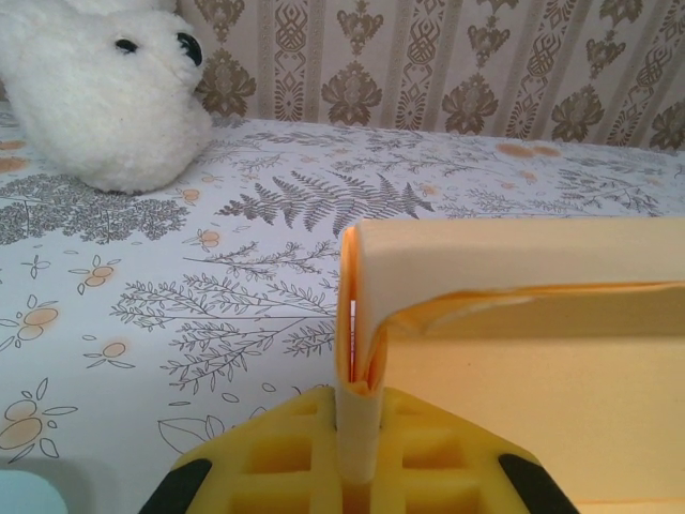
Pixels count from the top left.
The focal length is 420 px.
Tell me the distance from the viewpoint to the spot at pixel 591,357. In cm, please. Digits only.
9.9
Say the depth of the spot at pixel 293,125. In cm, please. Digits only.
43.6
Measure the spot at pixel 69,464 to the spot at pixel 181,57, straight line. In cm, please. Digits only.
23.3
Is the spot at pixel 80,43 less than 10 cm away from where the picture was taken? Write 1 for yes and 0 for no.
0
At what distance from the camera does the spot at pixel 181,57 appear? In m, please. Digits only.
0.263
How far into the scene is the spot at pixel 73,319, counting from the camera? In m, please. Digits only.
0.190
